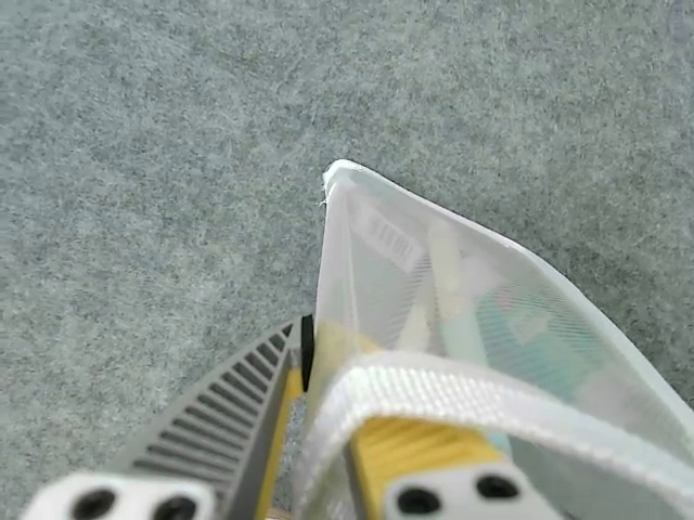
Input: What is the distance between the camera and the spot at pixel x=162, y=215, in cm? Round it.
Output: I'd estimate 26 cm.
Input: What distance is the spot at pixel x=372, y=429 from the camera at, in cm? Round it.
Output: It's 9 cm away.
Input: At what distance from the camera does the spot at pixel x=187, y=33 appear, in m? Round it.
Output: Approximately 0.26 m.
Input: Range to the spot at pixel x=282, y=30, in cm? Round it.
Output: 27 cm, roughly.
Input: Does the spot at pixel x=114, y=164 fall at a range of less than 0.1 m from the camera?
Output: No
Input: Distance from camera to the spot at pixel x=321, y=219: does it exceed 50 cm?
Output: No
